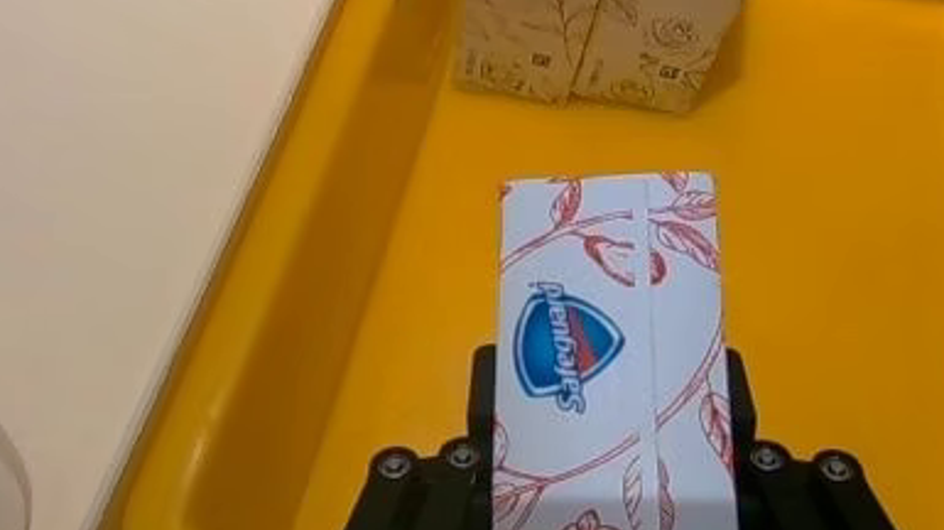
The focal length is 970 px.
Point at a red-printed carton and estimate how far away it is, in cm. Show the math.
Pixel: (611, 300)
Edges: (496, 372), (724, 369)
Size in the image = sqrt((724 - 496)^2 + (372 - 369)^2) = 228 px
True size ≈ 3.4 cm
Depth = focal length * true size / size in the image = 970 * 3.4 / 228 = 14.5 cm
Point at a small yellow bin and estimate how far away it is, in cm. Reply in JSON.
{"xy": [876, 217], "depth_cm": 27.6}
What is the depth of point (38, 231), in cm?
26.4
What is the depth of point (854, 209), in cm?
27.7
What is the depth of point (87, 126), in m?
0.28
